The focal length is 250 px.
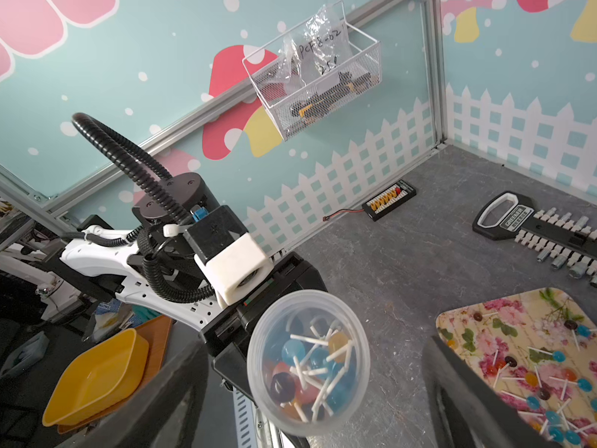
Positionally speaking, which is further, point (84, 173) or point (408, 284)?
point (84, 173)

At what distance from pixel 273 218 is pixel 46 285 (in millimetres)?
1018

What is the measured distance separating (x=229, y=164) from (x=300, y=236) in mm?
322

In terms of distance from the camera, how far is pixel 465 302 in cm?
47.1

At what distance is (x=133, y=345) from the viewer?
2.313ft

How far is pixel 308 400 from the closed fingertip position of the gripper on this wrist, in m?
0.026

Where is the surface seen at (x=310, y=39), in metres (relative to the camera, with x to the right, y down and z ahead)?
(0.027, -0.368, 0.526)

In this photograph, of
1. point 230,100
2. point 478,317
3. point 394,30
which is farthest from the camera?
point 394,30

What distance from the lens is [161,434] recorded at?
0.256ft

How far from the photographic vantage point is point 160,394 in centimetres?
7.2

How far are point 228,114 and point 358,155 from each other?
402 mm

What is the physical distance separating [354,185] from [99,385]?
0.930m

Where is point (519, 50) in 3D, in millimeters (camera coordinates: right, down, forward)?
(470, -342, 496)

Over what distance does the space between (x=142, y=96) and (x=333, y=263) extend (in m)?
0.566

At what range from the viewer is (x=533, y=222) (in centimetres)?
49.0

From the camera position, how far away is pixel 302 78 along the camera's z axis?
55.5 centimetres

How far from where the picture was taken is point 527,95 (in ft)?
1.726

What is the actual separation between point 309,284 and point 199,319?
355 mm

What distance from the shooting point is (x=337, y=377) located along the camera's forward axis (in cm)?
11.1

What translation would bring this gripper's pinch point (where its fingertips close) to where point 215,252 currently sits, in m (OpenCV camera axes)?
(-0.053, -0.034, 0.049)

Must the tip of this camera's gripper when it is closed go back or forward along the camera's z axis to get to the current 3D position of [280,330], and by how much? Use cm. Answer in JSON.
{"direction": "forward", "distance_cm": 2.7}

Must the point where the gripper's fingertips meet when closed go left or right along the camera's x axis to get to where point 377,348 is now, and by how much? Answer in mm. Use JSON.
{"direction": "right", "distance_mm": 151}

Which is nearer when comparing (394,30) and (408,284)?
(408,284)

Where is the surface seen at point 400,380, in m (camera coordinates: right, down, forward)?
(0.182, 0.259, 0.442)

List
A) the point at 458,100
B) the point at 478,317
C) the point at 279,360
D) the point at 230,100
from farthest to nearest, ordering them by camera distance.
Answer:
the point at 458,100 → the point at 230,100 → the point at 478,317 → the point at 279,360

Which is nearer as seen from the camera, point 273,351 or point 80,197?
point 273,351

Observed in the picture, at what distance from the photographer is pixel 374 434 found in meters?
0.413
